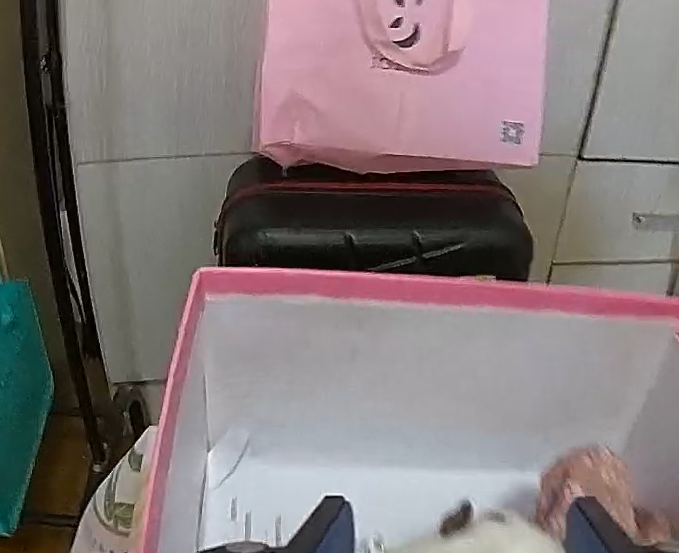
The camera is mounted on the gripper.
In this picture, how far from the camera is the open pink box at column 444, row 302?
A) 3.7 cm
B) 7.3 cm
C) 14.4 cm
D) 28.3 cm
D
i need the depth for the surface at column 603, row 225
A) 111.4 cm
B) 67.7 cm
A
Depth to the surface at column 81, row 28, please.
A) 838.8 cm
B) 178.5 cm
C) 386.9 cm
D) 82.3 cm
D
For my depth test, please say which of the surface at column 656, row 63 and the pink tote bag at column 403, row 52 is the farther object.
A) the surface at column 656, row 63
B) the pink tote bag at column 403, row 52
A
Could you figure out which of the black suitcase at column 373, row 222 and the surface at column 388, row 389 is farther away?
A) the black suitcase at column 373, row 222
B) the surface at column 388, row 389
A
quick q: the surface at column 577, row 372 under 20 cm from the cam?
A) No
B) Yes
A
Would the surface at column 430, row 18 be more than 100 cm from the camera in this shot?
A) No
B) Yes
A
